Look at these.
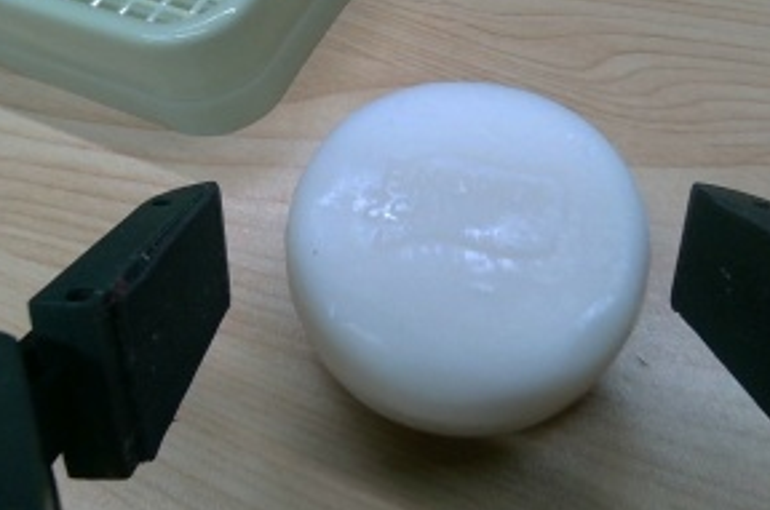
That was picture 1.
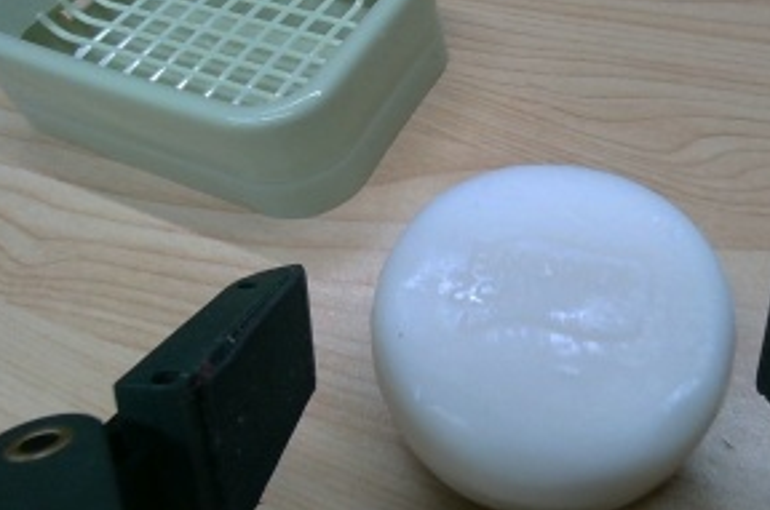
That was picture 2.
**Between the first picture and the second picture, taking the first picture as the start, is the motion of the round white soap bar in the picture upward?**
No.

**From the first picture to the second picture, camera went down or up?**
Up.

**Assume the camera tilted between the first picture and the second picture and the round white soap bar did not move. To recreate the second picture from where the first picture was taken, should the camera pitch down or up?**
Up.

